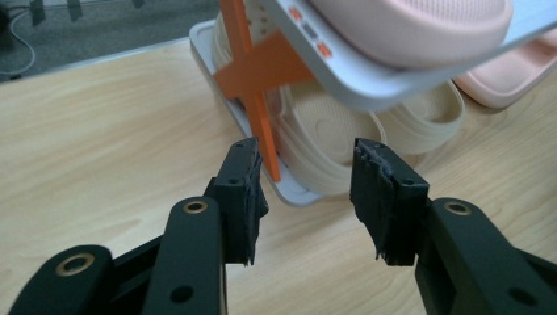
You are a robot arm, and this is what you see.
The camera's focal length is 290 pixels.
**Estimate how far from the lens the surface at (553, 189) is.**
I'd say 33.0 centimeters.

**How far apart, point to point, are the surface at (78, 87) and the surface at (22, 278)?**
About 18.9 centimeters.

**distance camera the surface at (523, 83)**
It's about 36.7 centimeters away.

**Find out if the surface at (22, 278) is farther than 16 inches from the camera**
no

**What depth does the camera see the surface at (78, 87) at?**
Its depth is about 30.2 centimeters.

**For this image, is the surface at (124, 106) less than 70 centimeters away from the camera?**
yes

